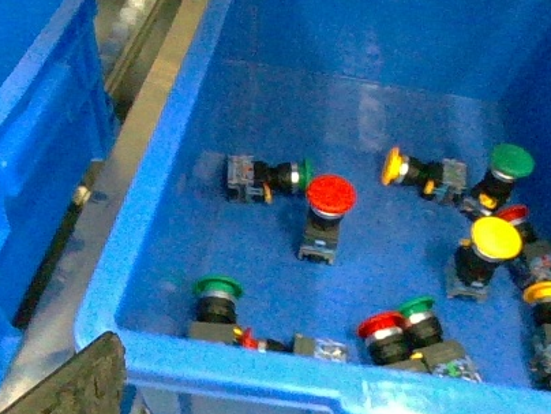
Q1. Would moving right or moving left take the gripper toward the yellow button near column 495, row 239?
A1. right

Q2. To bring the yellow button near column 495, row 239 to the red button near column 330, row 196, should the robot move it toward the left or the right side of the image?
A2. left

